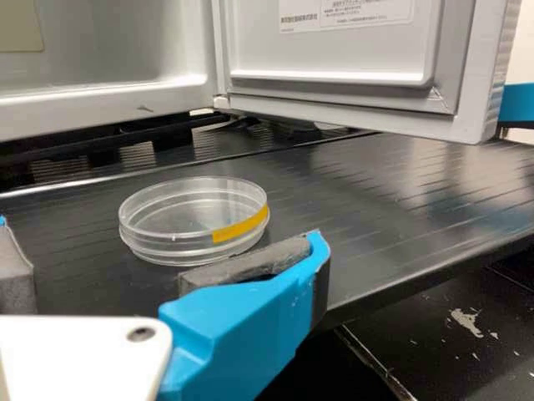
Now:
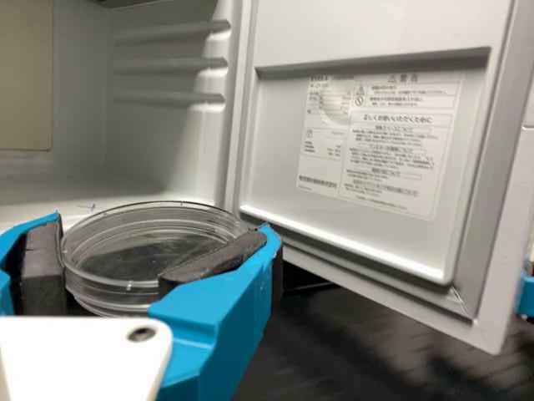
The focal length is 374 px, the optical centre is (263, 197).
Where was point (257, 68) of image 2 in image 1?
out of view
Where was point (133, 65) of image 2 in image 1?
out of view
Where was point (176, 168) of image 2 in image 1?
[165, 47]
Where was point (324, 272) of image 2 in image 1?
[314, 114]
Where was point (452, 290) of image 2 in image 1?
[433, 90]
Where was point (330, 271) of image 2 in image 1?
[319, 110]
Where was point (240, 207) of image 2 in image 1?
[231, 73]
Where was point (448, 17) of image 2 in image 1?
out of view
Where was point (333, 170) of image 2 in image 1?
[312, 0]
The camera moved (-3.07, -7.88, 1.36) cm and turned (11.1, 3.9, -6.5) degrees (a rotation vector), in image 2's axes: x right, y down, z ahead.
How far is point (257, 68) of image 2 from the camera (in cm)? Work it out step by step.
Match in image 1: out of view, so can't triangulate
Estimated depth ≈ 42.6 cm
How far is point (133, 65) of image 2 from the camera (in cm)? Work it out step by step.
Match in image 1: out of view, so can't triangulate
Estimated depth ≈ 58.0 cm
